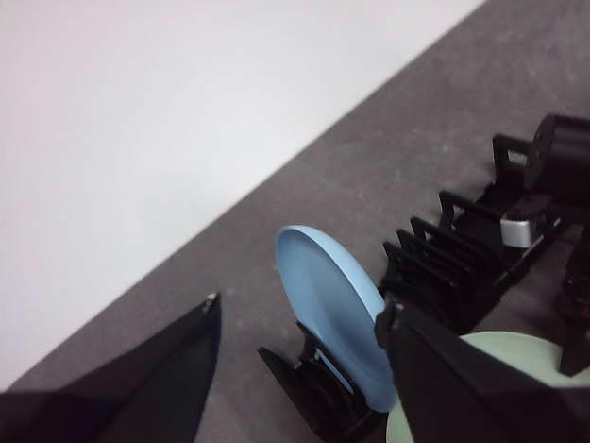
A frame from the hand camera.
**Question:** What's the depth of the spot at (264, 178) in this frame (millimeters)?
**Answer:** 862 millimeters

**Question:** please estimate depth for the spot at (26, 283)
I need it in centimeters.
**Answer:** 71.4 centimeters

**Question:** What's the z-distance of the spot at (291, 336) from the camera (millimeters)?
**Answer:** 569 millimeters

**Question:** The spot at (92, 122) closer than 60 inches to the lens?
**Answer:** yes

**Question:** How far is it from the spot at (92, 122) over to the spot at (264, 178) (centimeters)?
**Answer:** 32.3 centimeters

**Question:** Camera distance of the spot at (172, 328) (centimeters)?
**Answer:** 10.6 centimeters

